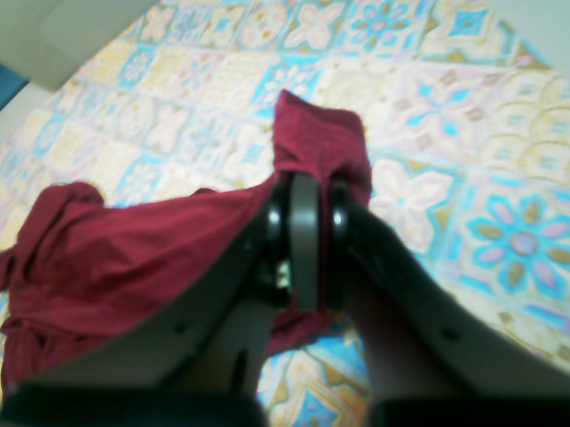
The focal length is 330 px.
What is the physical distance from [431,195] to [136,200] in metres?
0.373

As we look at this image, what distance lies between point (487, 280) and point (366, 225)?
0.176m

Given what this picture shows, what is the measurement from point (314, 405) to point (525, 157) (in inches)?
9.49

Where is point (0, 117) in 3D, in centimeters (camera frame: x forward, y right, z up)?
(90.7, -73.6, 25.0)

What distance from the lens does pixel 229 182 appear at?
372 millimetres

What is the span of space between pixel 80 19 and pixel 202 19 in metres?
0.292

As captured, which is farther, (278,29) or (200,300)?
(278,29)

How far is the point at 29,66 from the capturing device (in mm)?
710

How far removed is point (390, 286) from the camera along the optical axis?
0.066 meters

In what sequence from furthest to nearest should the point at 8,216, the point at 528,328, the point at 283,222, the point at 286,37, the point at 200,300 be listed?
the point at 8,216 → the point at 286,37 → the point at 528,328 → the point at 283,222 → the point at 200,300

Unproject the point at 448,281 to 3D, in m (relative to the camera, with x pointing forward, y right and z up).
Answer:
(0.221, 0.117, -0.049)

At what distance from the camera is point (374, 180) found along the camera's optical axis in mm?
279

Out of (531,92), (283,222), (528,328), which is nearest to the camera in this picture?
(283,222)

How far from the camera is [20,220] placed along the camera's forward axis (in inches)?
24.11

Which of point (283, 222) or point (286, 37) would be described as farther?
point (286, 37)

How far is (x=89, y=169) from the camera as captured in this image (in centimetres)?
54.9

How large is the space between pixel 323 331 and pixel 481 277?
123 millimetres

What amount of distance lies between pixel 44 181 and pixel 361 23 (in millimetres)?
597

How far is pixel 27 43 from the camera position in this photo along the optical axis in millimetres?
677

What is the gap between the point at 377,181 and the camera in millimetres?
278

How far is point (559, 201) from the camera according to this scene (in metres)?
0.202

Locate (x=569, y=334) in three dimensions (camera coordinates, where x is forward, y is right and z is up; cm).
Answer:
(17.7, 16.9, -7.2)
